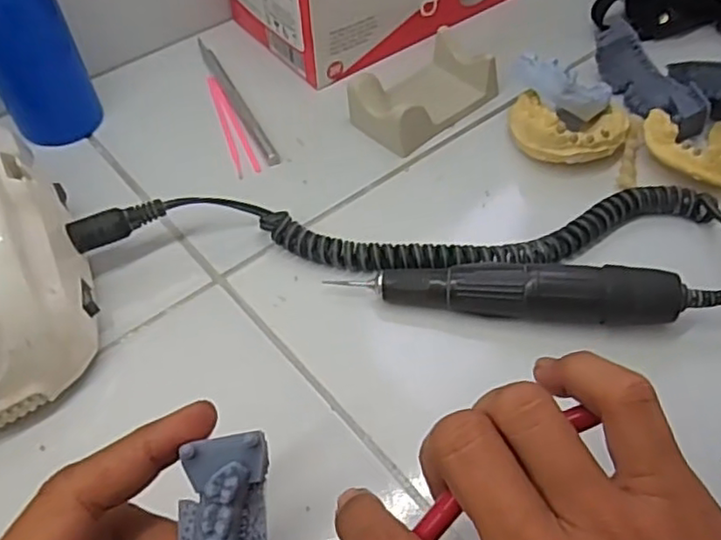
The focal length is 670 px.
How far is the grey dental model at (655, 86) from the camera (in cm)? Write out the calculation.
Edge pixels: (596, 31), (702, 133)
Physical span across the line of sight ≈ 9.5 cm
Span in pixels = √((702 − 596)² + (133 − 31)²) = 147 px
Distance = focal length × physical span / span in pixels = 670 × 9.5 / 147 = 43.3 cm
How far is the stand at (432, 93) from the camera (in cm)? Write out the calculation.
Edge pixels: (370, 138), (491, 56)
Physical span across the line of sight ≈ 9.2 cm
Span in pixels = √((491 − 370)² + (138 − 56)²) = 146 px
Distance = focal length × physical span / span in pixels = 670 × 9.2 / 146 = 42.2 cm
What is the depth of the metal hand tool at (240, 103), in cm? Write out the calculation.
Edge pixels: (197, 40), (276, 165)
Physical span across the line of sight ≈ 9.6 cm
Span in pixels = √((276 − 197)² + (165 − 40)²) = 148 px
Distance = focal length × physical span / span in pixels = 670 × 9.6 / 148 = 43.5 cm
